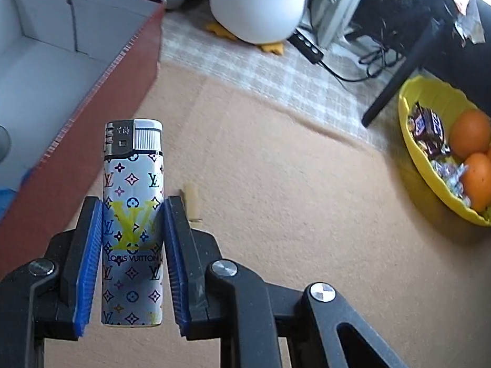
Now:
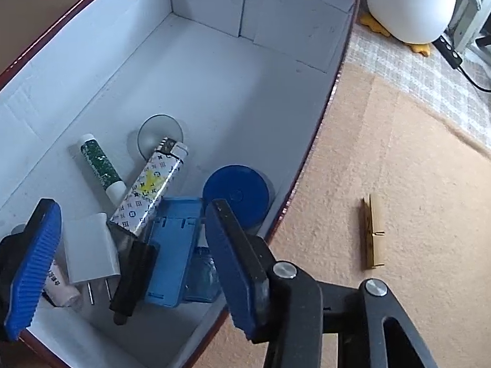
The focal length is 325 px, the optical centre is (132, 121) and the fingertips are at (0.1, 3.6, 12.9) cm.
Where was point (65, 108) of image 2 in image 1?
out of view
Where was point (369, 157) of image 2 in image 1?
[191, 151]
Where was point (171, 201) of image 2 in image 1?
out of view
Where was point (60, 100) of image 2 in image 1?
out of view
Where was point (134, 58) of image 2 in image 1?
out of view
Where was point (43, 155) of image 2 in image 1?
out of view
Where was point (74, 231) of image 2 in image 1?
out of view
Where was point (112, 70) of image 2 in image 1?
out of view
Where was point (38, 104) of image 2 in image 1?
out of view
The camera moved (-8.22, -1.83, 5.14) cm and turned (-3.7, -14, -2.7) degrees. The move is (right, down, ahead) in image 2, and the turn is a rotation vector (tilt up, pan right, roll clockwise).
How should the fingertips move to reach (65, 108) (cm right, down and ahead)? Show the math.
Match in image 1: out of view, so can't triangulate
Depth by eye: about 27.8 cm
Right of the camera = (x - centre x) * depth / focal length = (65 - 132) * 27.8 / 325 = -5.7 cm
Down from the camera = (y - centre y) * depth / focal length = (108 - 121) * 27.8 / 325 = -1.1 cm
Offset = (right, down, depth) - fingertips = (-5.7, -1.1, 27.8) - (0.1, 3.6, 12.9) = (-5.8, -4.7, 14.9) cm
Between the fingers? no
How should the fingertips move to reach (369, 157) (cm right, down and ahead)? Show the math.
Match in image 1: (191, 151)
Lens distortion: too large to triangulate
Depth by eye: about 22.8 cm
Right of the camera: about 20.8 cm
Down from the camera: about 3.1 cm
Offset = (right, down, depth) - fingertips = (20.8, 3.1, 22.8) - (0.1, 3.6, 12.9) = (20.7, -0.5, 9.9) cm
Between the fingers? no
